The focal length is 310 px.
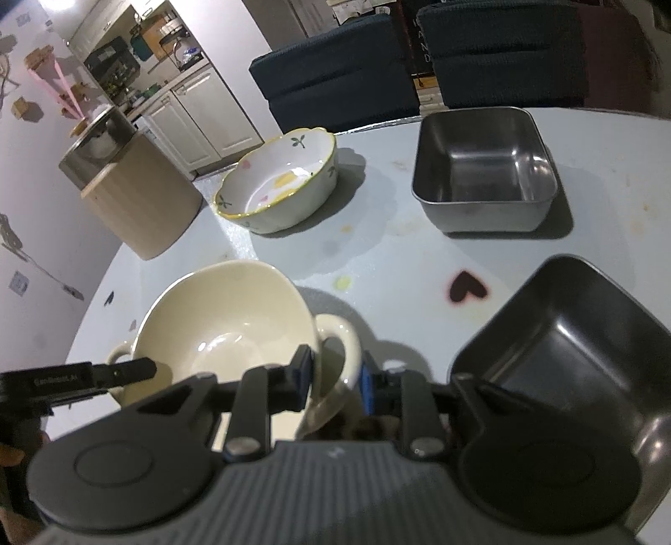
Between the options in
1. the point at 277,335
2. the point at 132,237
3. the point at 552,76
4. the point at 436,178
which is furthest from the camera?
the point at 552,76

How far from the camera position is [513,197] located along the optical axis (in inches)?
8.76

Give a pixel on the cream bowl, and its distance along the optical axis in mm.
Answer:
(226,327), 221 mm

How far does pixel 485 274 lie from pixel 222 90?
7.426ft

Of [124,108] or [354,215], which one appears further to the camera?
[124,108]

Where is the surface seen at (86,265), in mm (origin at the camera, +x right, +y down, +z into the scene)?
(-775, -62, 752)

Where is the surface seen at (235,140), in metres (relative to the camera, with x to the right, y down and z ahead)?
(-0.763, -1.124, 2.161)

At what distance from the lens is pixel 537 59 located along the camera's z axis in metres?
0.424

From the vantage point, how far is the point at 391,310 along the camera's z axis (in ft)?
0.701

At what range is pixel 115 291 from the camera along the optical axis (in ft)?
1.385

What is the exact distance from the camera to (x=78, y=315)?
28.44 inches

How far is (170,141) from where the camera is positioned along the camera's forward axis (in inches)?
87.74

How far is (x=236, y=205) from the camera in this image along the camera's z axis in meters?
0.345

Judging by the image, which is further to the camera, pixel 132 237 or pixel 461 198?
pixel 132 237

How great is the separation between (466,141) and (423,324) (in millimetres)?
185

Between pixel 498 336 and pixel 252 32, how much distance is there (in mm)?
2026

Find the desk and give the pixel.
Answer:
(608, 176)

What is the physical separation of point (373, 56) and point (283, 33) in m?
1.526

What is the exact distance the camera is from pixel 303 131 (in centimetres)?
34.0
